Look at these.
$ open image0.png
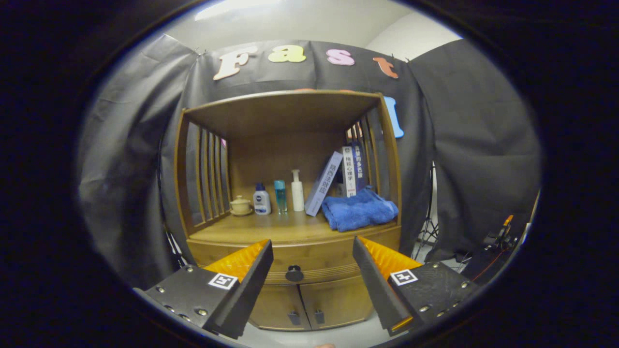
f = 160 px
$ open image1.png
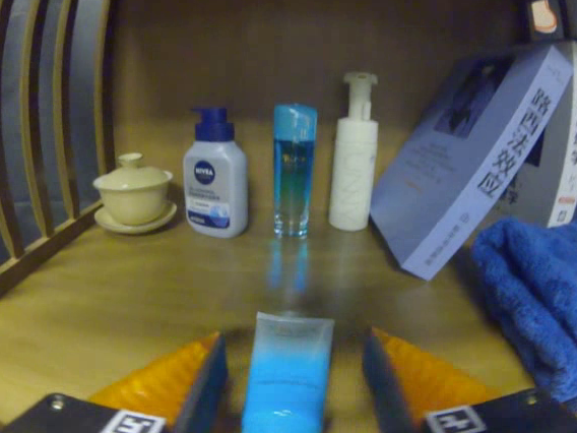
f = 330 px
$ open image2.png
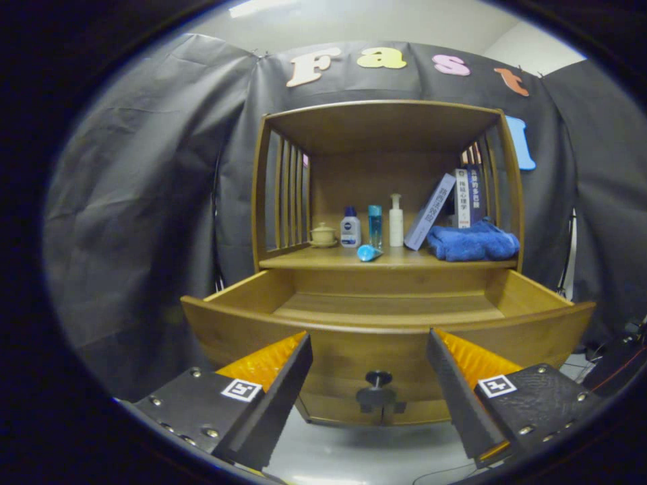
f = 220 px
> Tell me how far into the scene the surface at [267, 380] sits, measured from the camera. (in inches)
3.3
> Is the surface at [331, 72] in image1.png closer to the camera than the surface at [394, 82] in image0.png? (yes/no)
Yes.
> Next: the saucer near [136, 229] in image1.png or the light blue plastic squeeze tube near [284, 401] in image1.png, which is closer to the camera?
light blue plastic squeeze tube
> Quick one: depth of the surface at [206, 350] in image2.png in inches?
9.5
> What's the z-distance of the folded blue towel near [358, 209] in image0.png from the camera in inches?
13.6
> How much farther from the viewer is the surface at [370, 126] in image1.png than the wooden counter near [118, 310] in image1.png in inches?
4.3
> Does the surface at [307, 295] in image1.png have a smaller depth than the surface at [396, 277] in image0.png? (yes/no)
No.
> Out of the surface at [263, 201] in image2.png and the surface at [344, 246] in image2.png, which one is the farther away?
surface at [344, 246] in image2.png
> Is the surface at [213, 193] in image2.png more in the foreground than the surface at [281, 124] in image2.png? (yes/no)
No.
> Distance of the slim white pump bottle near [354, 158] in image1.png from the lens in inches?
12.4
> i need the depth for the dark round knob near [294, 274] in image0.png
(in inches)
11.8
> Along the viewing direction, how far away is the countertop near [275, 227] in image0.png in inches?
16.0
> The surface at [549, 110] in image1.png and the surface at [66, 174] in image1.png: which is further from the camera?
surface at [66, 174] in image1.png
